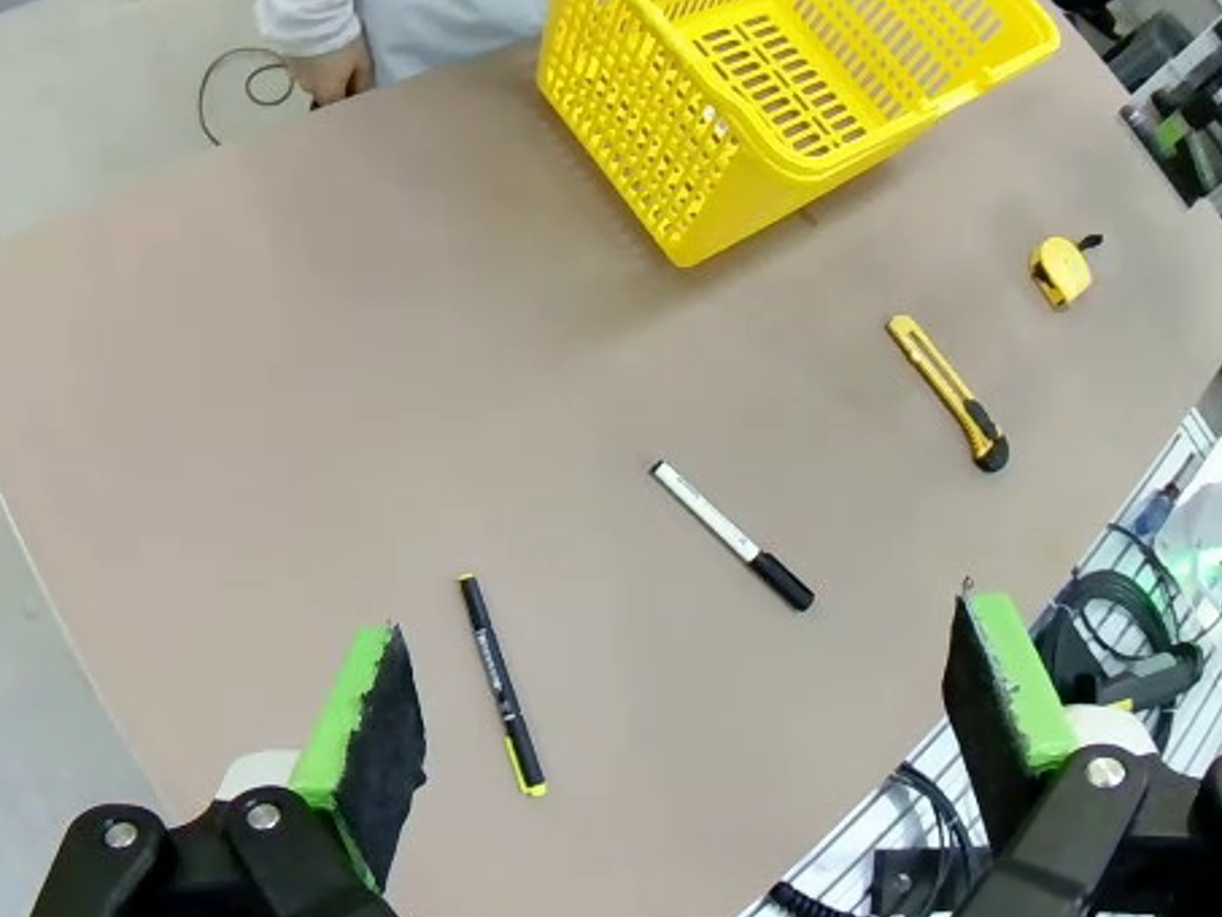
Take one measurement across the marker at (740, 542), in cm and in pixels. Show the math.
True size ≈ 13.8 cm
Edges: (654, 464), (810, 606)
Size in the image = √((810 - 654)² + (606 - 464)²) = 211 px
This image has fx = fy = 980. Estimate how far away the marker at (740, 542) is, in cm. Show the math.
Depth = focal length × true size / size in the image = 980 × 13.8 / 211 = 64.1 cm
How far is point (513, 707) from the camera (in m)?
0.522
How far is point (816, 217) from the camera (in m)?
0.766
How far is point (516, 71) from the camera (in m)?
0.727
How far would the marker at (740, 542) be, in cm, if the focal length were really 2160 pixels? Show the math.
Depth = focal length × true size / size in the image = 2160 × 13.8 / 211 = 141.3 cm
